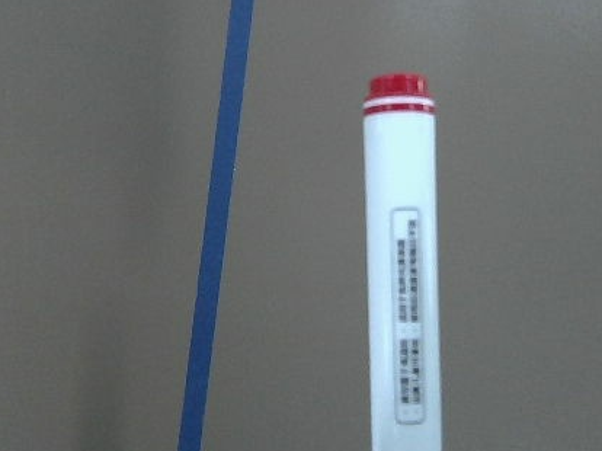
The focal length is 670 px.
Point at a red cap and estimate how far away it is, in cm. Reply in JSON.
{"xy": [393, 92], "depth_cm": 13.6}
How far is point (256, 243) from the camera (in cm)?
30.9
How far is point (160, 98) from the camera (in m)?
0.306
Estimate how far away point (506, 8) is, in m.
0.322
